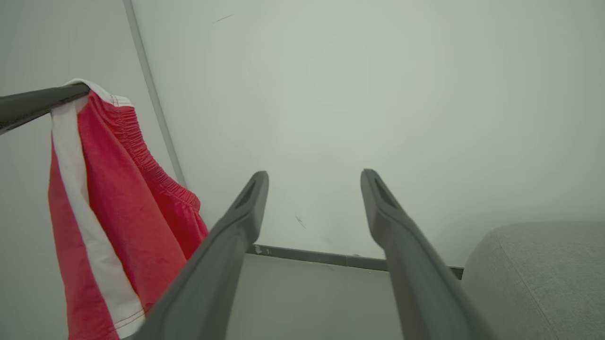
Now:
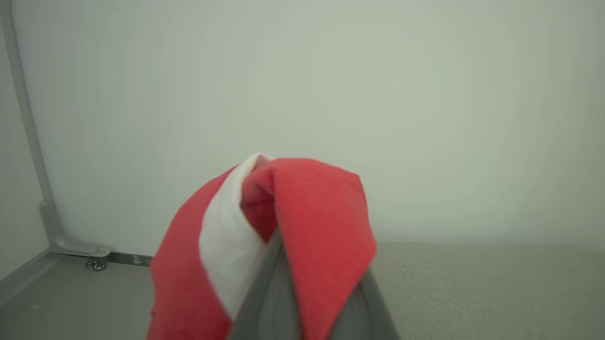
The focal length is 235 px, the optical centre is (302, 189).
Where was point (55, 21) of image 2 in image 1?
[178, 50]
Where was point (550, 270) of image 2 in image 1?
out of view
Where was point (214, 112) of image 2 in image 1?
[317, 99]
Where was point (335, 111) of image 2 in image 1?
[457, 66]
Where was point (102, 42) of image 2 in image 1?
[216, 58]
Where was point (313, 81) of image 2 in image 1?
[425, 38]
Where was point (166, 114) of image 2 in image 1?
[273, 112]
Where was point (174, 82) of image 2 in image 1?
[278, 79]
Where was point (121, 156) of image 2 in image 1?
[240, 157]
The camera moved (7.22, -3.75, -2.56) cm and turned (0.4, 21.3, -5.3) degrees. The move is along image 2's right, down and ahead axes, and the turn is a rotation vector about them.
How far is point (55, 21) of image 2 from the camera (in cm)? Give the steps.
Match in image 1: (178, 50)
Lens distortion: too large to triangulate
Depth: about 60.7 cm
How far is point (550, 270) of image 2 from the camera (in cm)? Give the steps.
Match in image 1: out of view, so can't triangulate
Depth: about 51.2 cm
